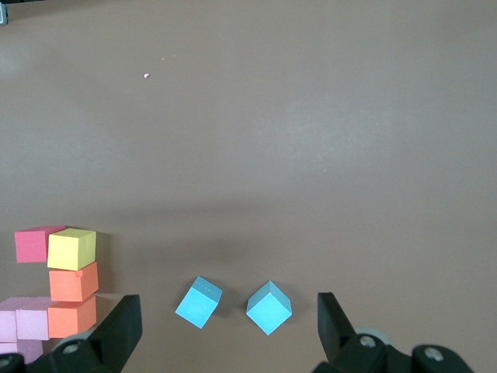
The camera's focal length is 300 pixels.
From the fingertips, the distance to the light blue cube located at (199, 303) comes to 0.428 meters.
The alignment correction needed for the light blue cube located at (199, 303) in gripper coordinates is 0.080 meters left and 0.198 meters down.
